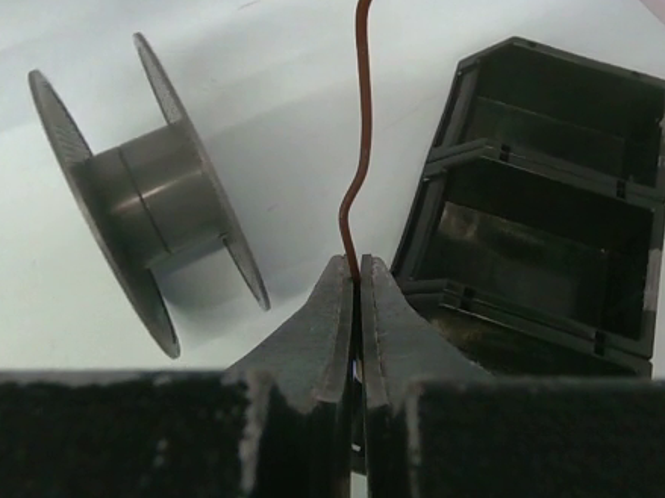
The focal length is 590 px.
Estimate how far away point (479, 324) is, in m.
0.392
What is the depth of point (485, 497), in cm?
3.0
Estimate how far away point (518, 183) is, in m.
0.457
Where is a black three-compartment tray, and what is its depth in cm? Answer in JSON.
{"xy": [529, 255], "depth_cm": 49.0}
